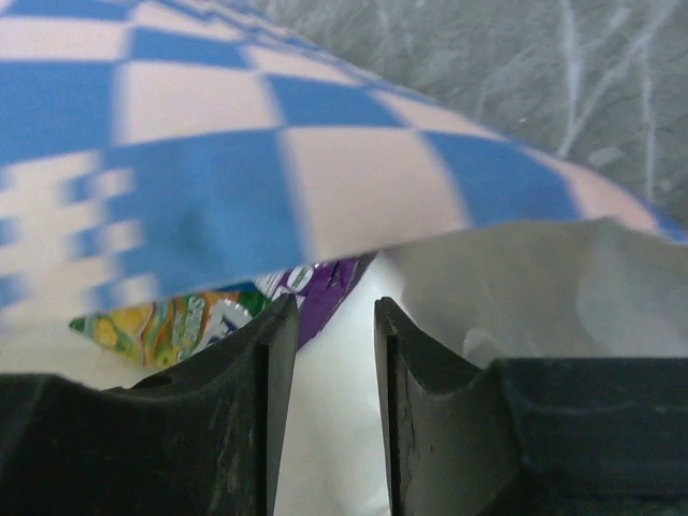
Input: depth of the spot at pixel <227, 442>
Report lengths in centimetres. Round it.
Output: 7 centimetres.
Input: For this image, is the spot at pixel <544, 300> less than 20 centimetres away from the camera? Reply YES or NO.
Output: YES.
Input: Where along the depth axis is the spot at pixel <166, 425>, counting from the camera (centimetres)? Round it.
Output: 5 centimetres.
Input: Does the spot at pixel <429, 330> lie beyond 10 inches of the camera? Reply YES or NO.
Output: NO.
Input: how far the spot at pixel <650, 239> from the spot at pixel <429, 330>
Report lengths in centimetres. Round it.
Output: 9 centimetres.
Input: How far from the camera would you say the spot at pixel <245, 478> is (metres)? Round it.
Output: 0.08 metres.
